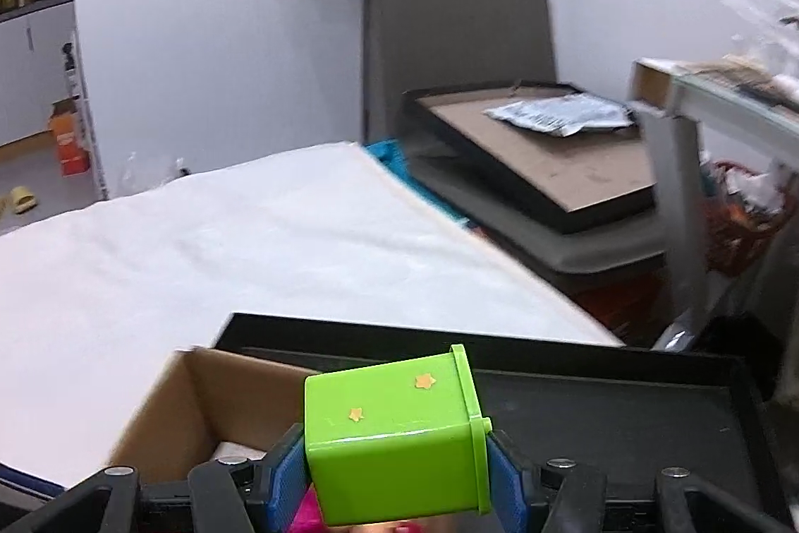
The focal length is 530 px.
1. Scanning the photo from its left edge to its right, does the centre come after or before the cardboard box at <187, 402>?
after
2. If you were moving the cardboard box at <187, 402> instead, would you move it left or right, as the camera sees it, to put it dead centre?
right
